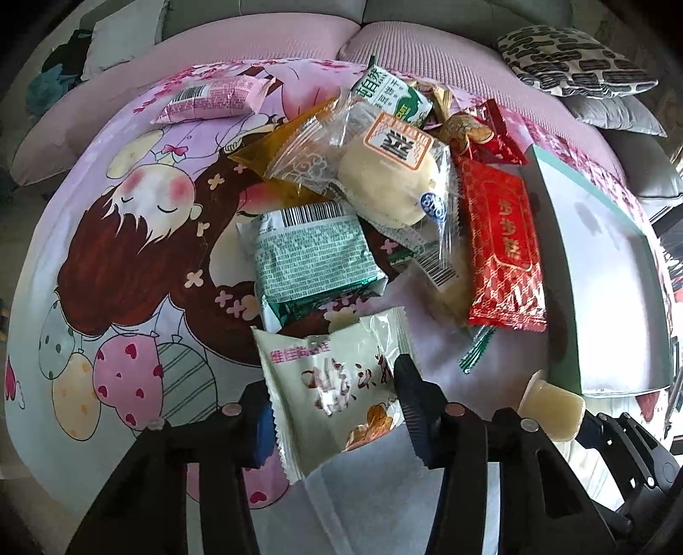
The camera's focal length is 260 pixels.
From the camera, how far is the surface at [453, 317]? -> 13.0 centimetres.
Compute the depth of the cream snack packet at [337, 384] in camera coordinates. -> 10.3 centimetres.
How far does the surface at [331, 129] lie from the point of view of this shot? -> 11.6 centimetres.
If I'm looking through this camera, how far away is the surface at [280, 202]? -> 16.2 centimetres.
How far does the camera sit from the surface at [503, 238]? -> 12.9 centimetres.
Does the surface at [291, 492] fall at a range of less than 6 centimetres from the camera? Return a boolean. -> False
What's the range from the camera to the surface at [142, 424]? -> 10.7 centimetres.
